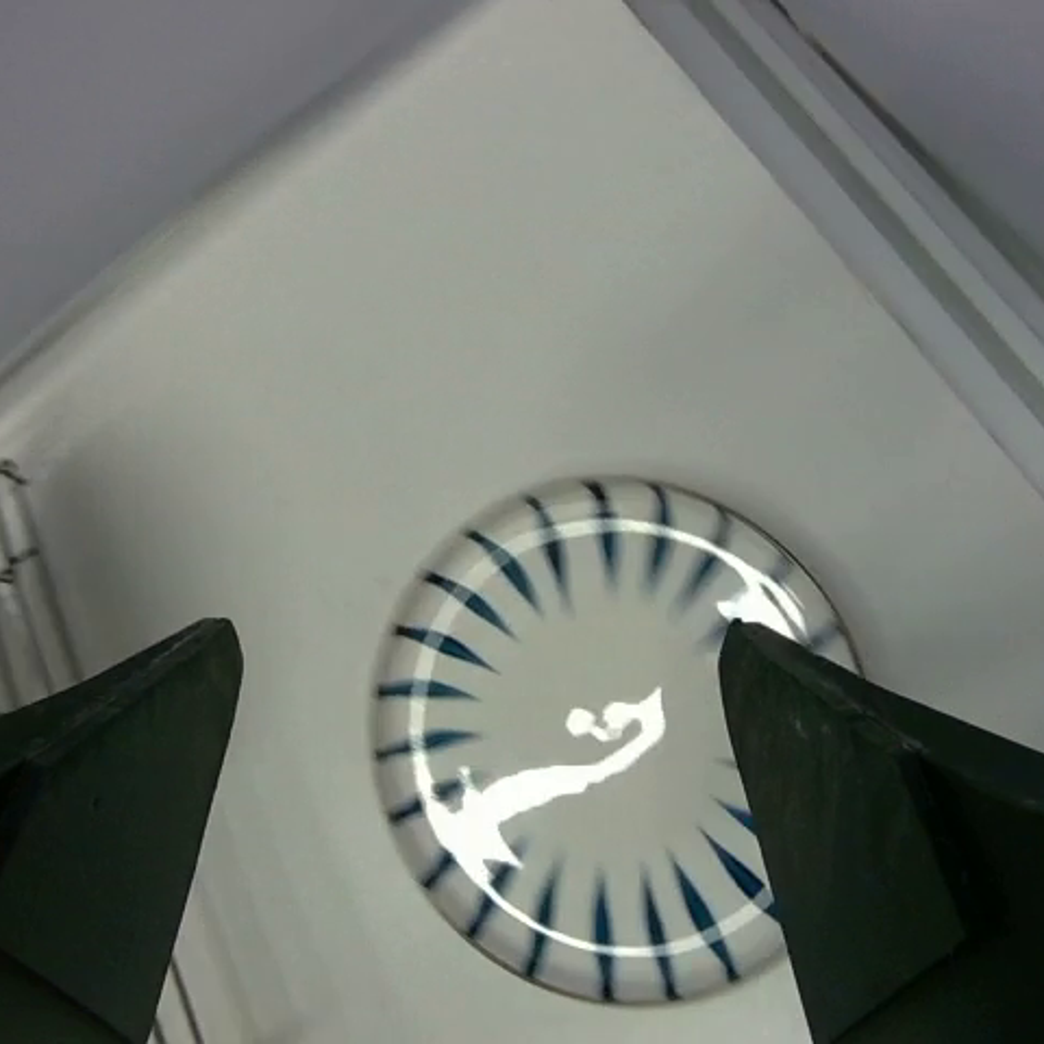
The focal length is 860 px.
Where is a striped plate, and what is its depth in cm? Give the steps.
Pixel: (557, 777)
Opposite edges: (535, 982), (664, 486)
Size in pixels = sqrt((664 - 535)**2 + (982 - 486)**2) = 513 px
Actual size ~ 21.0 cm
Distance from the camera = focal length * actual size / size in pixels = 860 * 21.0 / 513 = 35.2 cm
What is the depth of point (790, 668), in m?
0.12
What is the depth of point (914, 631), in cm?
31.3
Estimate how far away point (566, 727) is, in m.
0.36
